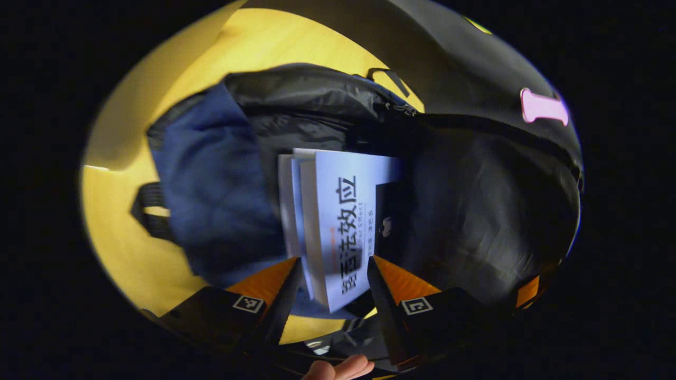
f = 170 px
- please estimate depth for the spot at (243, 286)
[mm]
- The spot at (243, 286) sits about 76 millimeters away.
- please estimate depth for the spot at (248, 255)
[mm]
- The spot at (248, 255) sits about 140 millimeters away.
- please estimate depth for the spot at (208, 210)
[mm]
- The spot at (208, 210) sits about 113 millimeters away.
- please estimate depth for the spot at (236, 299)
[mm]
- The spot at (236, 299) sits about 56 millimeters away.
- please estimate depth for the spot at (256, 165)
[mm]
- The spot at (256, 165) sits about 140 millimeters away.
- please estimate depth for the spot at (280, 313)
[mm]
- The spot at (280, 313) sits about 63 millimeters away.
